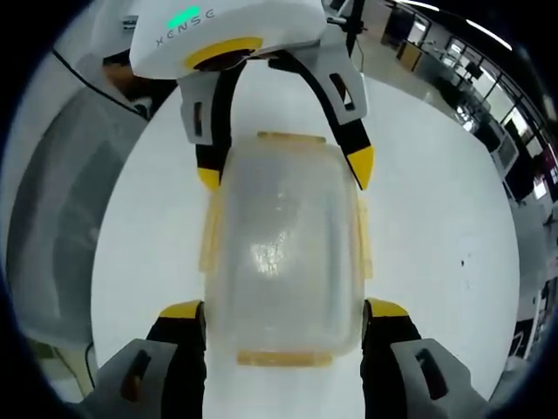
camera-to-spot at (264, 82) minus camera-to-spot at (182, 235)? Estimated 121 millimetres.
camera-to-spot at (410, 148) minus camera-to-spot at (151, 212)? Estimated 78 millimetres.
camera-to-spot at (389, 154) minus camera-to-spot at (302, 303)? Estimated 120 millimetres.
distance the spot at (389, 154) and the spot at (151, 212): roughly 364 millimetres
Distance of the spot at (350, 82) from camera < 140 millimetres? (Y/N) Y
